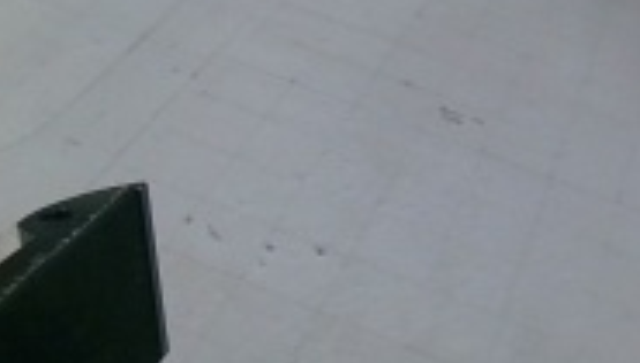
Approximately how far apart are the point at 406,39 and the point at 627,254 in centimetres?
12.1

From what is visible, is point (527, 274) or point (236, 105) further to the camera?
point (236, 105)

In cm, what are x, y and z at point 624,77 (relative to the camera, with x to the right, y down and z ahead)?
(12.3, -4.2, 28.9)

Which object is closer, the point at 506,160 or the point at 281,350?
the point at 281,350

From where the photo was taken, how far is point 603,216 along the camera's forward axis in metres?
0.24

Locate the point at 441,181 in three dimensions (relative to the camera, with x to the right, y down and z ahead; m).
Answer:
(0.040, 0.000, 0.244)

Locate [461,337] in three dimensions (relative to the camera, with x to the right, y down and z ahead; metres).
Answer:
(0.039, 0.043, 0.205)

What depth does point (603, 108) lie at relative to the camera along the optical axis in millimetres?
275

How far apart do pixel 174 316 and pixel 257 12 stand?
0.14 metres

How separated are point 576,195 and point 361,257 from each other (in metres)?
0.08

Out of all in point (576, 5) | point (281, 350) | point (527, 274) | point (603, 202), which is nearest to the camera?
point (281, 350)

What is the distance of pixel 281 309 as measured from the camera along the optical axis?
20.8 cm

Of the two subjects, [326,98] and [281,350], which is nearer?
[281,350]

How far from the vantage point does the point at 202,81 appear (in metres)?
0.27

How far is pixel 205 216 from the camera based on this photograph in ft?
0.75

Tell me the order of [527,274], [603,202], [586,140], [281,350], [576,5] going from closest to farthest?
[281,350] < [527,274] < [603,202] < [586,140] < [576,5]

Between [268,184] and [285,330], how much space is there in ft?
0.17

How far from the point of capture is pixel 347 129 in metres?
0.26

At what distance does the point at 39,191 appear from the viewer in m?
0.23

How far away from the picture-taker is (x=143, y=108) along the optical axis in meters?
0.26

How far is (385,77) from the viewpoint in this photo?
10.91 inches

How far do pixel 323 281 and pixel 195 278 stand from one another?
0.114 ft

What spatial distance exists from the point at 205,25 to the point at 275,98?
0.05 m
